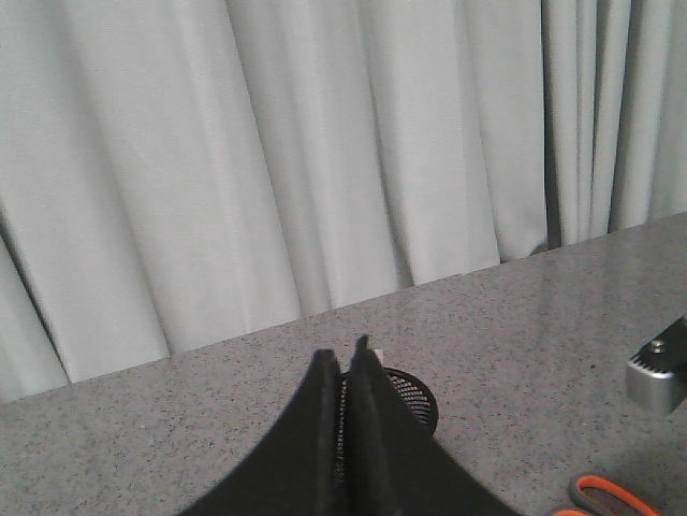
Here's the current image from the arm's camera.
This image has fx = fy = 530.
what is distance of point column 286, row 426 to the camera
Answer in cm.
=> 8.0 cm
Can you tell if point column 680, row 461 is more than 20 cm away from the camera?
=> Yes
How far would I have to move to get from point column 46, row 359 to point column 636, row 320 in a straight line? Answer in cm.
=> 63.5 cm
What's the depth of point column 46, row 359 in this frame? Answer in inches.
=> 22.3 in
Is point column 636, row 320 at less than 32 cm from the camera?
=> No
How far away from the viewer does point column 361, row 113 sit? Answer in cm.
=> 60.6 cm
